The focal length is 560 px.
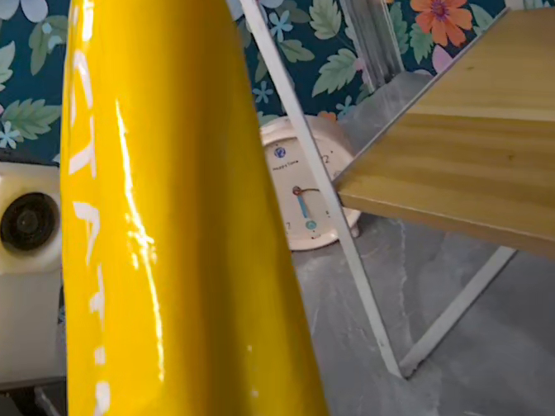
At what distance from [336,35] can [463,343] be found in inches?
19.58

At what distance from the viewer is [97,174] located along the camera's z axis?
101mm

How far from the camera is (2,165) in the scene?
16.5 cm

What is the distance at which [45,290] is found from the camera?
18.4 cm

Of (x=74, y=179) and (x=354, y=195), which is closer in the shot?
(x=74, y=179)

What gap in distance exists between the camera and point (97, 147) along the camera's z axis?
101 millimetres

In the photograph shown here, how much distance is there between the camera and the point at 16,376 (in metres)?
0.186

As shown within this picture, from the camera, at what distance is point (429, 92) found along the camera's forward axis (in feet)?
1.368

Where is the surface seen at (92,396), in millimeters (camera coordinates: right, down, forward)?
(-34, 34, 99)

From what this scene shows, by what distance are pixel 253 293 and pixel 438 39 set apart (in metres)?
0.727

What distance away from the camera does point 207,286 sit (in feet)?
0.319

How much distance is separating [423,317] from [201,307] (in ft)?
1.374

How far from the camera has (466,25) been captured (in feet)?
2.393

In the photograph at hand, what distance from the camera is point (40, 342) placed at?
18.8 cm

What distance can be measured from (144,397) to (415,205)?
0.851ft

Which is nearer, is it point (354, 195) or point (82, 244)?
point (82, 244)

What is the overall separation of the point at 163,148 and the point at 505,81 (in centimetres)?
33.9

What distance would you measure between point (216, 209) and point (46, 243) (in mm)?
98

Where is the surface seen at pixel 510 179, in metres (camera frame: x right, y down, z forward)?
(0.108, -0.013, 0.325)

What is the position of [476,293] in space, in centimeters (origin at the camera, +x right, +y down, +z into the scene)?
(14.1, 6.3, 49.1)
